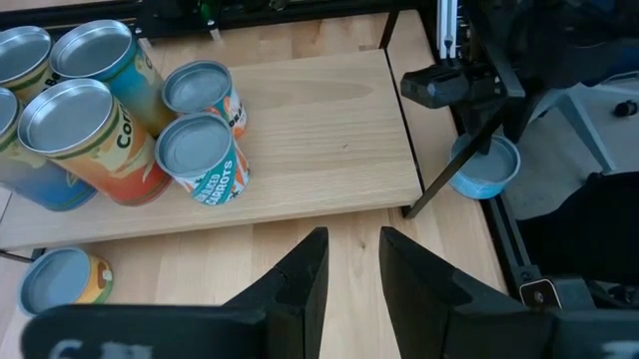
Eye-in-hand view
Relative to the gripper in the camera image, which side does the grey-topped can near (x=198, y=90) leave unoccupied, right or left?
right
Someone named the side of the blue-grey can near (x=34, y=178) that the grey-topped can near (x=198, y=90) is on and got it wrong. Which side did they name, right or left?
left
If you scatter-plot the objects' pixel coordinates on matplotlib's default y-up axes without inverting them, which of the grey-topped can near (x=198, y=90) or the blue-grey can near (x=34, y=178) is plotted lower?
the grey-topped can
